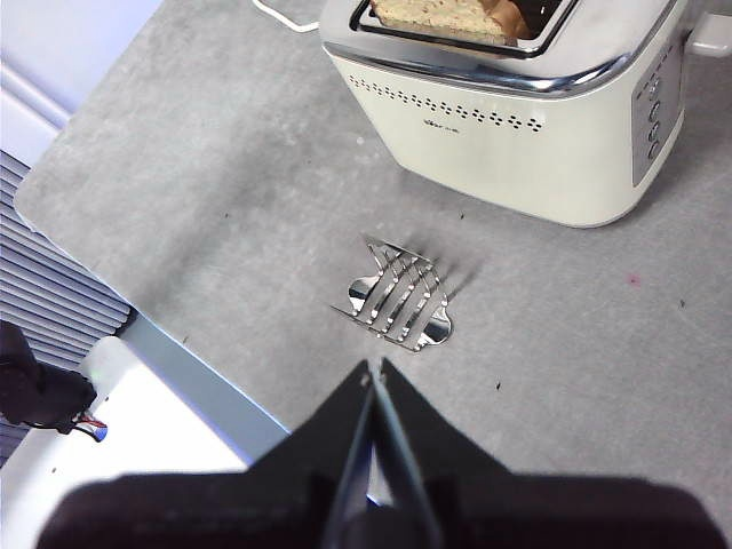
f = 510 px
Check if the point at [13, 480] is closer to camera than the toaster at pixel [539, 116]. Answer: No
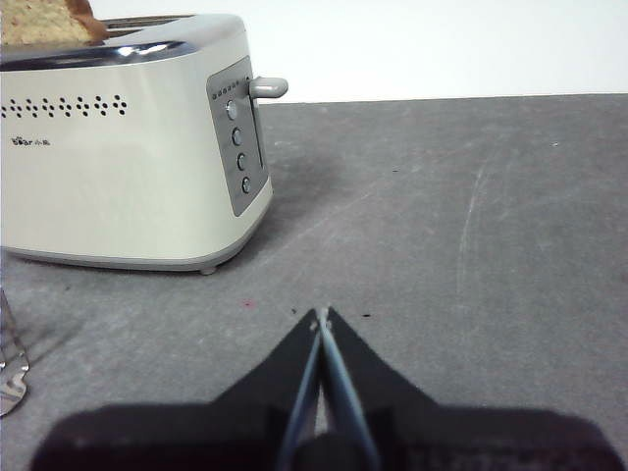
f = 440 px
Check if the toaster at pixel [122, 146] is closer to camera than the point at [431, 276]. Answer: Yes
